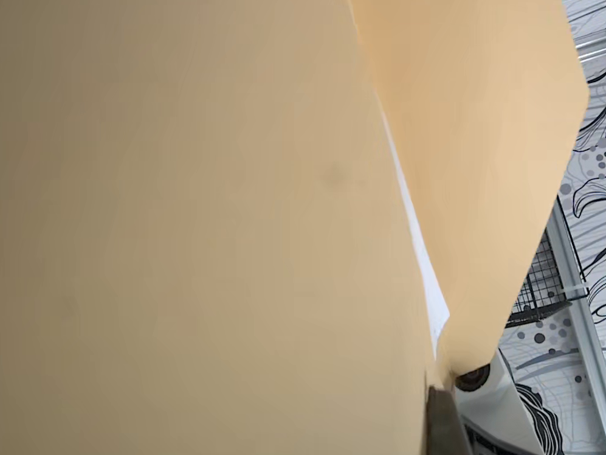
Is pixel (592, 22) out past 25cm from the camera? True or false?
true
For this image, determine the depth of pixel (580, 379). Give it in centimetres.
around 56.0cm
So how far away from us is pixel (555, 253) in this picture, in centimetres?
around 56.6cm
How far into the scene is pixel (587, 320), counting from the camera, in centimetres?
around 54.2cm
I'd like the distance from the camera to pixel (558, 264). Give it in centimetres.
around 56.3cm
Would you say pixel (600, 196) sits under 30cm away from the camera? True or false?
false
